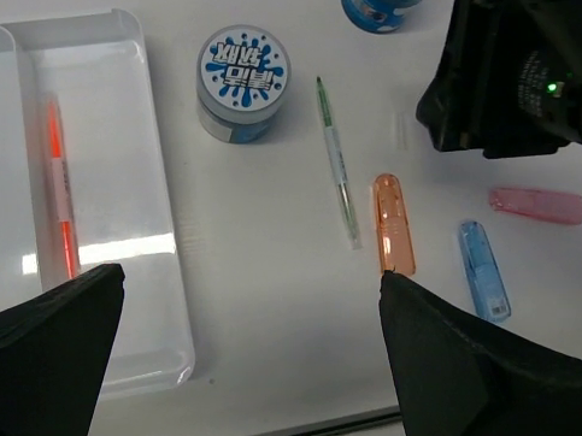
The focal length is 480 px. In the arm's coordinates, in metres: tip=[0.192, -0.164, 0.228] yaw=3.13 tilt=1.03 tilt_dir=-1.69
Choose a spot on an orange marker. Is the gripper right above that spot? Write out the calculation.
Orange marker: pixel (59, 176)
Spot straight below the gripper: (210, 287)
Offset right in the image: about -0.113 m
Offset up in the image: about 0.079 m
Image right, in the arm's axes = (cos(yaw), sin(yaw)) = (cos(3.13), sin(3.13)) = (-1.000, 0.012)
Image up, in the arm's axes = (-sin(yaw), cos(yaw)) = (-0.012, -1.000)
Move = offset right * image right + offset up * image up = -0.113 * (-1.000, 0.012) + 0.079 * (-0.012, -1.000) = (0.112, -0.080) m
Target = tip + move = (0.192, -0.164) + (0.112, -0.080) = (0.304, -0.244) m
Length of the move = sqrt(0.112^2 + (-0.080)^2) = 0.138 m
Lined up (within 0.02 m)? 0.138 >= 0.02, so no
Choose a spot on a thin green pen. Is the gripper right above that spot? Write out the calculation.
Thin green pen: pixel (330, 131)
Spot straight below the gripper: (210, 287)
Offset right in the image: about 0.094 m
Offset up in the image: about 0.126 m
Image right, in the arm's axes = (cos(yaw), sin(yaw)) = (cos(3.13), sin(3.13)) = (-1.000, 0.012)
Image up, in the arm's axes = (-sin(yaw), cos(yaw)) = (-0.012, -1.000)
Move = offset right * image right + offset up * image up = 0.094 * (-1.000, 0.012) + 0.126 * (-0.012, -1.000) = (-0.096, -0.125) m
Target = tip + move = (0.192, -0.164) + (-0.096, -0.125) = (0.096, -0.289) m
Length of the move = sqrt((-0.096)^2 + (-0.125)^2) = 0.158 m
Lined up (within 0.02 m)? 0.158 >= 0.02, so no
